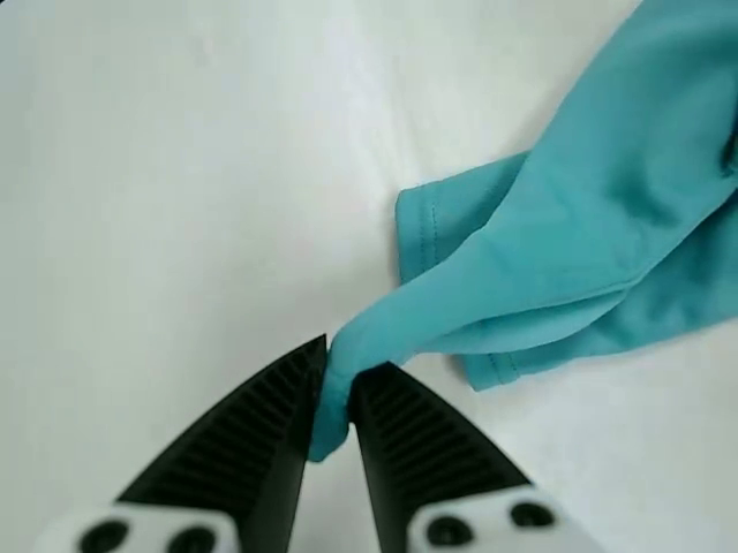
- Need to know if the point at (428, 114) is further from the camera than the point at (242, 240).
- No
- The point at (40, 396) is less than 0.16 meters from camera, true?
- No
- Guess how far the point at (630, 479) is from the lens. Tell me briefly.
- About 0.205 meters from the camera.
